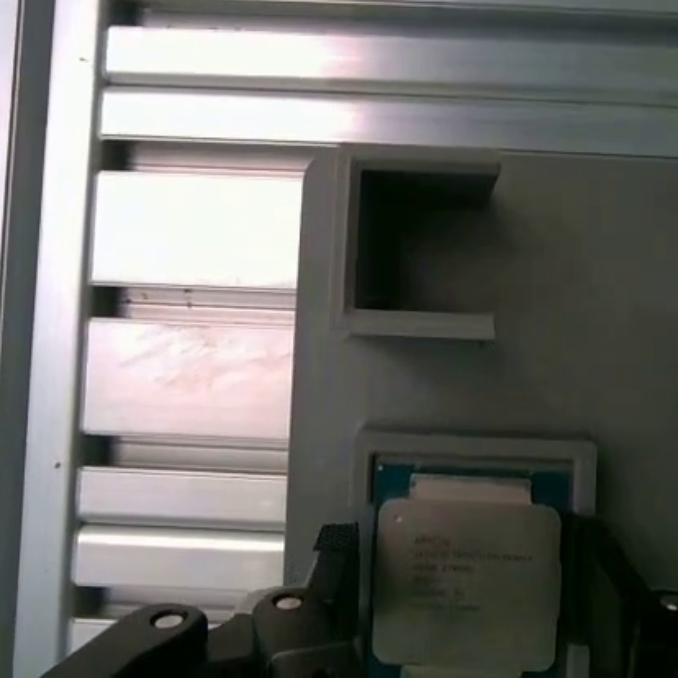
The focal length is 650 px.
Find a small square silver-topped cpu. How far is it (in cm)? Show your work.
Location: (465, 572)
Edge pixels: (374, 581), (559, 591)
Size in pixels = sqrt((559 - 374)^2 + (591 - 581)^2) = 185 px
Physical size: about 4.3 cm
Distance from the camera = focal length * physical size / size in pixels = 650 * 4.3 / 185 = 15.1 cm
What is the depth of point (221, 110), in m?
0.18
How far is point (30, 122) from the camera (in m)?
0.18
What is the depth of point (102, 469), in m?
0.17
